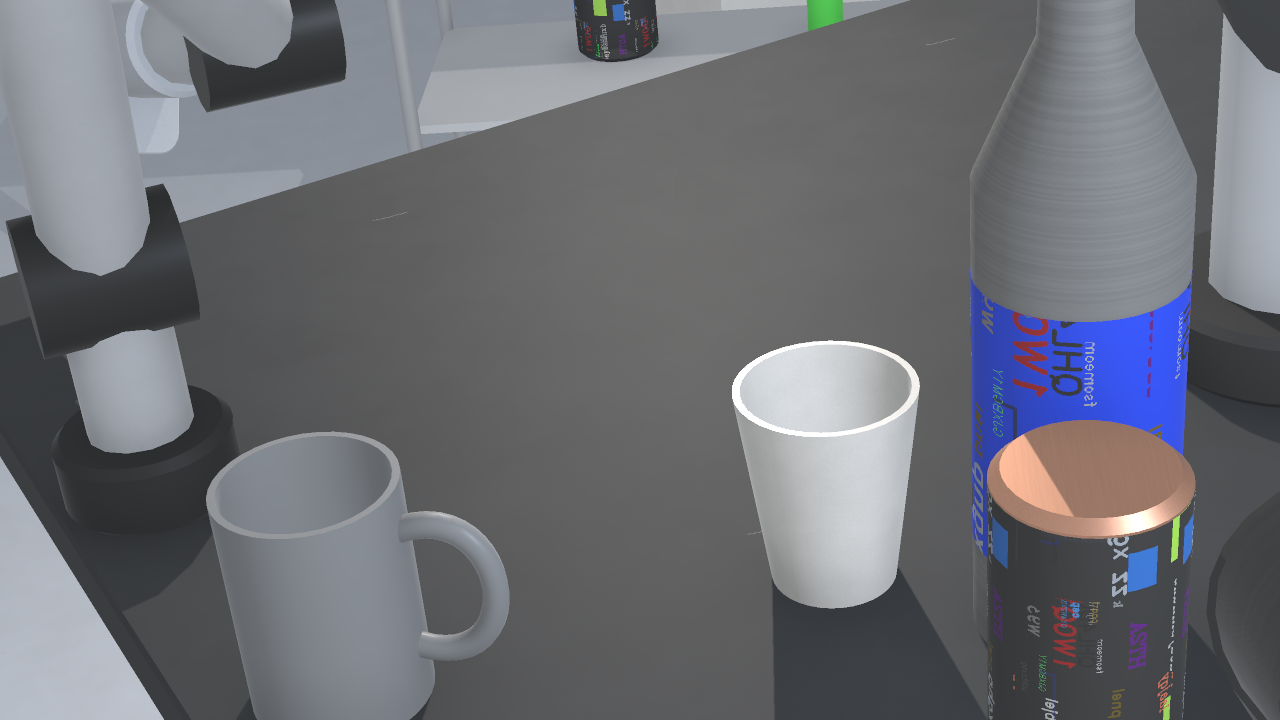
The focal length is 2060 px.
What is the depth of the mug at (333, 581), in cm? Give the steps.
Physical size: about 9.8 cm
Opposite edges: (229, 605), (492, 545)
Size in pixels = sqrt((492 - 229)^2 + (605 - 545)^2) = 270 px
Distance = focal length * physical size / size in pixels = 2060 * 9.8 / 270 = 74.8 cm
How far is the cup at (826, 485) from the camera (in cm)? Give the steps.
Physical size: about 10.5 cm
Opposite edges: (826, 341), (826, 607)
Size in pixels = 607 - 341 = 266 px
Distance = focal length * physical size / size in pixels = 2060 * 10.5 / 266 = 81.3 cm
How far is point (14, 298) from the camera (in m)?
1.11
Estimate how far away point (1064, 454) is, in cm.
67.3
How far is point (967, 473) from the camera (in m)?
0.89
